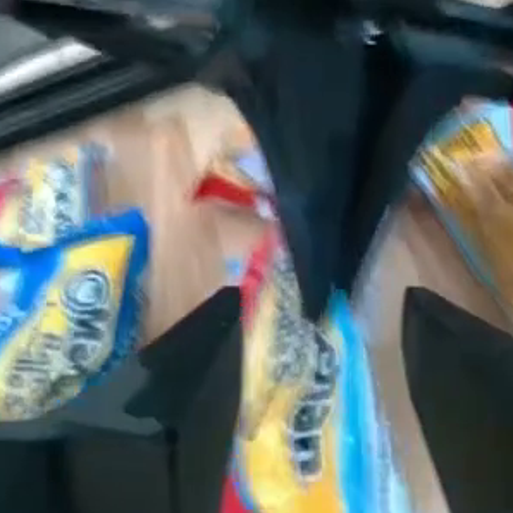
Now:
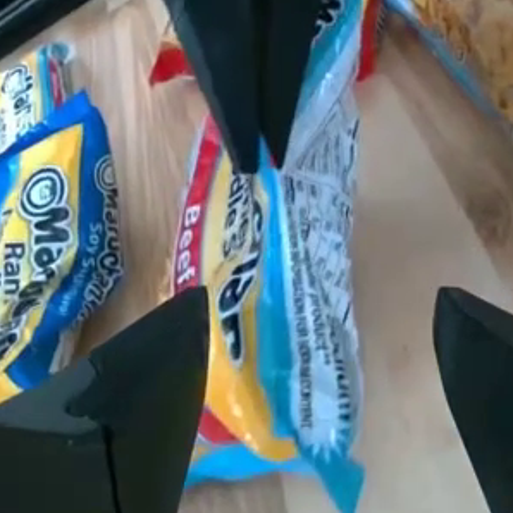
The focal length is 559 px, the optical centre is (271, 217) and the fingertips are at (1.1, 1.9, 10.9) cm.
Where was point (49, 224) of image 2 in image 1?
[88, 323]
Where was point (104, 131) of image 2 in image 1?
[148, 245]
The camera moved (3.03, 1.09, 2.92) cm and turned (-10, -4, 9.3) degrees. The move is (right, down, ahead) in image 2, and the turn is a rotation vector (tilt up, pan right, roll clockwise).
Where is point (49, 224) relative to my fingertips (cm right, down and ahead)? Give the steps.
Same point in image 1: (88, 323)
Lens distortion: small
Corrected for the turn = (88, 323) rotated by (10, 4, -9.3) degrees = (144, 247)
Parallax in x = 144 - 49 = 95 px
Pixels from centre = 144 - 271 = -127 px
Depth = (focal length * move right - pixels from centre * move ahead) / parallax = (559 * 3.03 - (-127) * 2.92) / 95 = (1693.77 - (-370.84)) / 95 = 2064.61 / 95 = 21.7 cm
Right of the camera = (x - centre x) * depth / focal length = (49 - 271) * 21.7 / 559 = -8.6 cm
Down from the camera = (y - centre y) * depth / focal length = (224 - 217) * 21.7 / 559 = 0.3 cm
Offset = (right, down, depth) - fingertips = (-8.6, 0.3, 21.7) - (1.1, 1.9, 10.9) = (-9.7, -1.6, 10.8) cm
Between the fingers? no
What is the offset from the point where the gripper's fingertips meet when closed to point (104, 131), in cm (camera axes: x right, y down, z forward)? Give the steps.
Same point in image 1: (148, 245)
Lens distortion: small
Corrected for the turn = (148, 245) rotated by (10, 4, -9.3) degrees = (186, 164)
Parallax in x = 186 - 104 = 82 px
Pixels from centre = 186 - 271 = -85 px
Depth = (focal length * move right - pixels from centre * move ahead) / parallax = (559 * 3.03 - (-85) * 2.92) / 82 = (1693.77 - (-248.2)) / 82 = 1941.97 / 82 = 23.7 cm
Right of the camera = (x - centre x) * depth / focal length = (104 - 271) * 23.7 / 559 = -7.1 cm
Down from the camera = (y - centre y) * depth / focal length = (131 - 217) * 23.7 / 559 = -3.6 cm
Offset = (right, down, depth) - fingertips = (-7.1, -3.6, 23.7) - (1.1, 1.9, 10.9) = (-8.2, -5.5, 12.8) cm
Between the fingers? no
